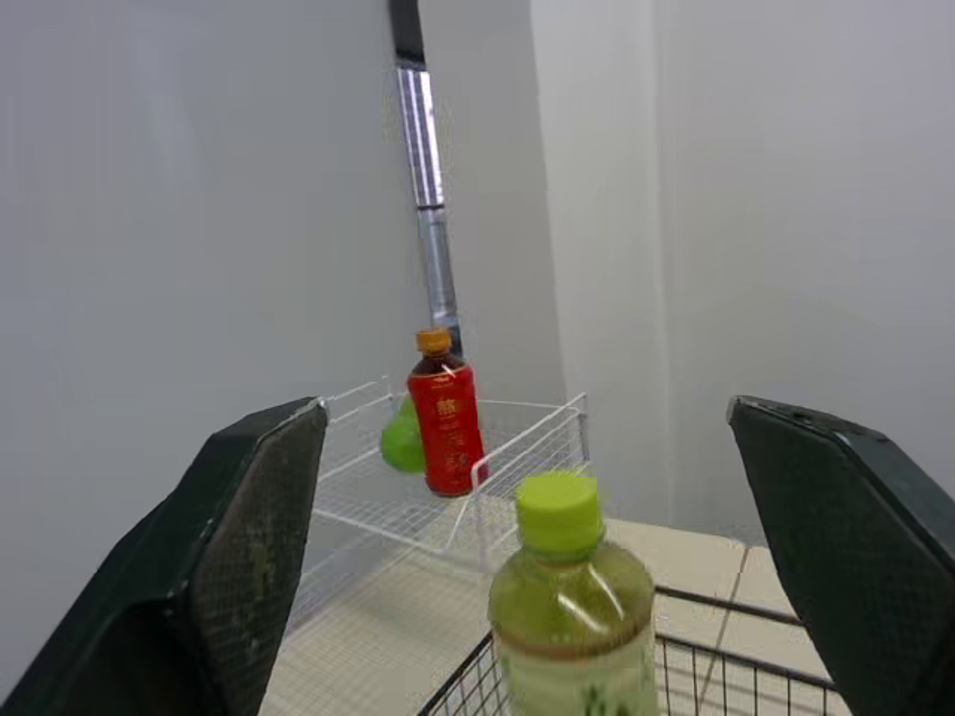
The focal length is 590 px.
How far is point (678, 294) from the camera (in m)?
0.965
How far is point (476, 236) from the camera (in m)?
0.859
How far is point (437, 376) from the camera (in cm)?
51.6
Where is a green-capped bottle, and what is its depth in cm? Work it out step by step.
Position in the image: (572, 597)
Opposite edges: (490, 597), (653, 591)
Size in the image = sqrt((653 - 490)^2 + (597 - 591)^2) = 163 px
Physical size: about 5.8 cm
Distance from the camera = focal length * physical size / size in the image = 590 * 5.8 / 163 = 21.0 cm
